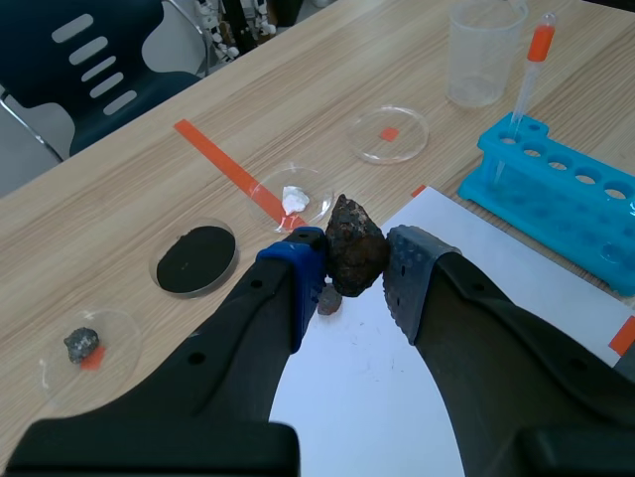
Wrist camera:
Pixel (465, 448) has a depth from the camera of 100 millimeters.
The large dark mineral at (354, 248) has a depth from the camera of 130 millimeters.
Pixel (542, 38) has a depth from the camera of 262 millimeters.
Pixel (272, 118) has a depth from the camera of 500 millimeters.
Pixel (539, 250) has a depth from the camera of 338 millimeters.
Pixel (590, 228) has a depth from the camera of 326 millimeters.
